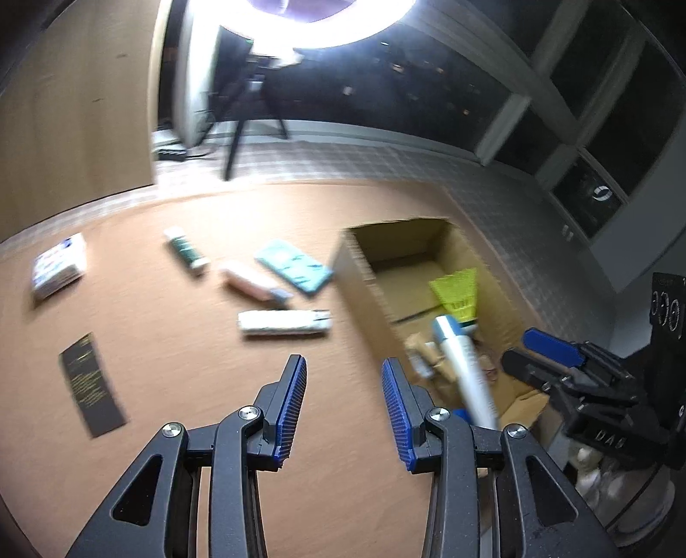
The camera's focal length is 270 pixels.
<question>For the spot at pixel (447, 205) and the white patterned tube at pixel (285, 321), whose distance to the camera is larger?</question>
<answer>The spot at pixel (447, 205) lies farther out.</answer>
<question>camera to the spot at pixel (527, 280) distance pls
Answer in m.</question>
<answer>The depth is 0.443 meters.</answer>
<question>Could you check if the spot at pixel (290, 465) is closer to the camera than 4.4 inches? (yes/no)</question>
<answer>no</answer>
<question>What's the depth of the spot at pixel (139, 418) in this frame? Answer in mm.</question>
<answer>About 148 millimeters.</answer>
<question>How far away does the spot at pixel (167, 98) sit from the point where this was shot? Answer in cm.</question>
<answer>The camera is 30.1 centimeters from the spot at pixel (167, 98).</answer>
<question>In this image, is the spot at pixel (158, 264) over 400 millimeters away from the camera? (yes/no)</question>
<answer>no</answer>
